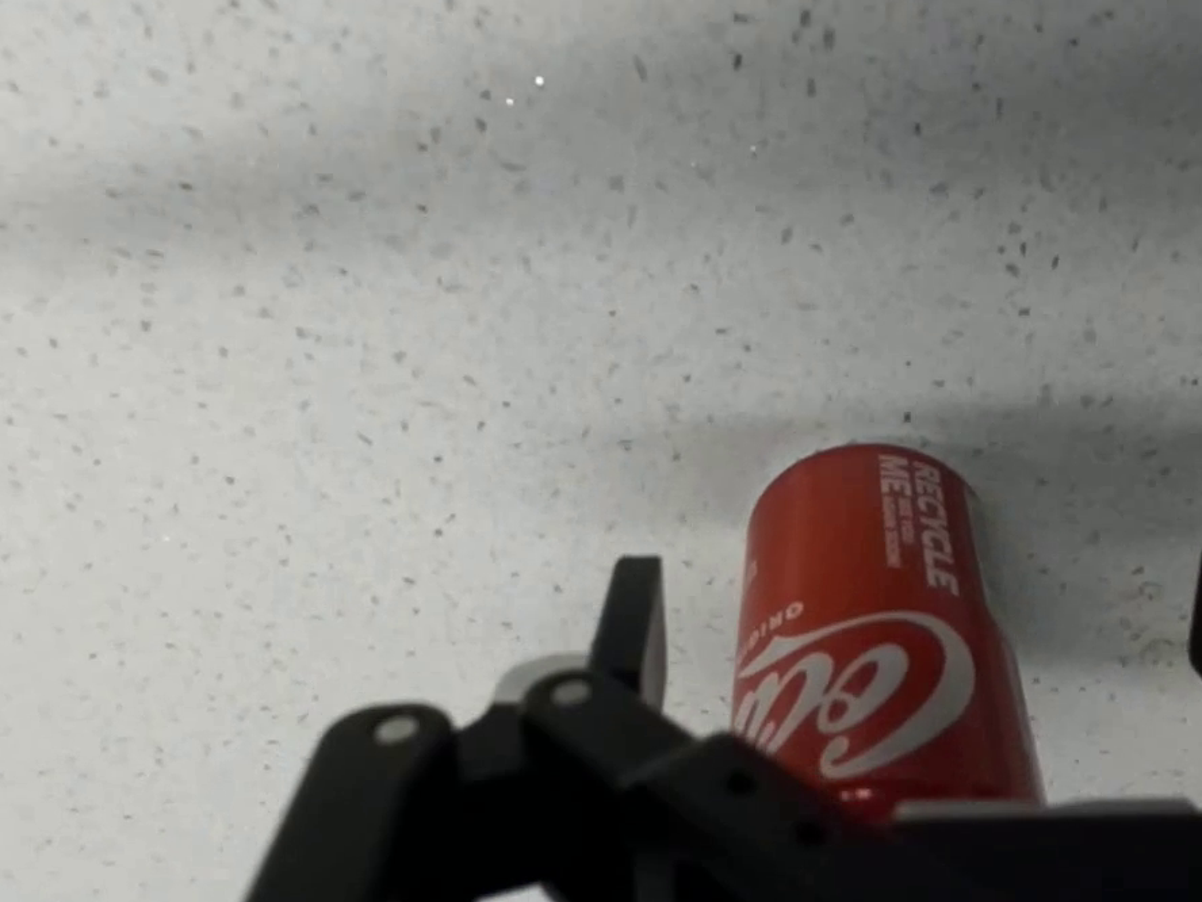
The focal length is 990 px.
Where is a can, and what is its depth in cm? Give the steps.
Pixel: (869, 597)
Edges: (734, 665), (993, 612)
Apparent size = √((993 - 734)² + (665 - 612)²) = 264 px
True size ≈ 5.1 cm
Distance from the camera = focal length × true size / apparent size = 990 × 5.1 / 264 = 19.1 cm
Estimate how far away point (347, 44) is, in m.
0.18
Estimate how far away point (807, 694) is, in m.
0.17
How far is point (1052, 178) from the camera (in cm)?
18.9
